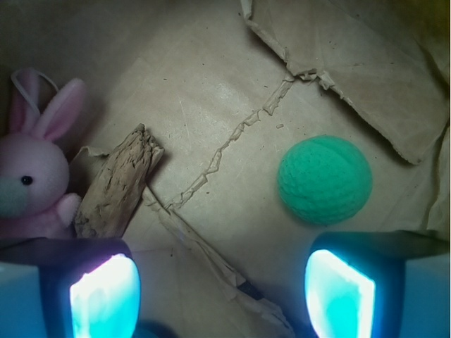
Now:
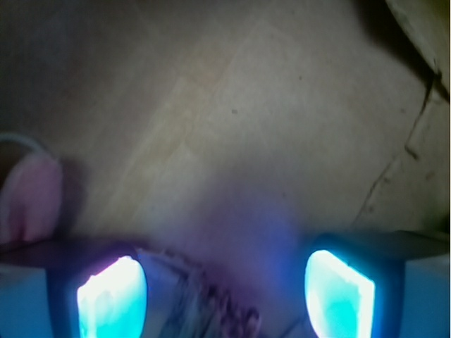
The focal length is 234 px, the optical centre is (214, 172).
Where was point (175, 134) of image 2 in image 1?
[131, 87]
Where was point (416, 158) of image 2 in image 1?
[269, 114]
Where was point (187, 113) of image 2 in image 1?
[139, 77]
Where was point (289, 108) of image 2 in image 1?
[195, 79]
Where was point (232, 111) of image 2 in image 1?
[164, 78]
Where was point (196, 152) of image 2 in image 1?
[141, 98]
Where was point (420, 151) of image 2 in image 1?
[272, 110]
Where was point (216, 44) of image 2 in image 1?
[161, 41]
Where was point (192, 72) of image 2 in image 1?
[145, 56]
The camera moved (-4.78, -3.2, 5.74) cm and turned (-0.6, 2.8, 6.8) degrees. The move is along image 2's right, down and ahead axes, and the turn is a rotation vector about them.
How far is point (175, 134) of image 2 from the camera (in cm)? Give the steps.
Same point in image 1: (131, 87)
Lens distortion: small
Without the rotation = (131, 87) rotated by (0.6, -2.8, -6.8) degrees = (108, 94)
Disparity in x = 108 - 175 = -67 px
Pixels from centre = 108 - 214 = -106 px
Depth = (focal length * move right - pixels from centre * move ahead) / disparity = (234 * (-4.78) - (-106) * 5.74) / (-67) = (-1118.52 - (-608.44)) / (-67) = -510.08 / (-67) = 7.6 cm
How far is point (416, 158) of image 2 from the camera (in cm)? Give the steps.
Same point in image 1: (269, 114)
Lens distortion: too large to triangulate
Estimated depth ~ 7.3 cm
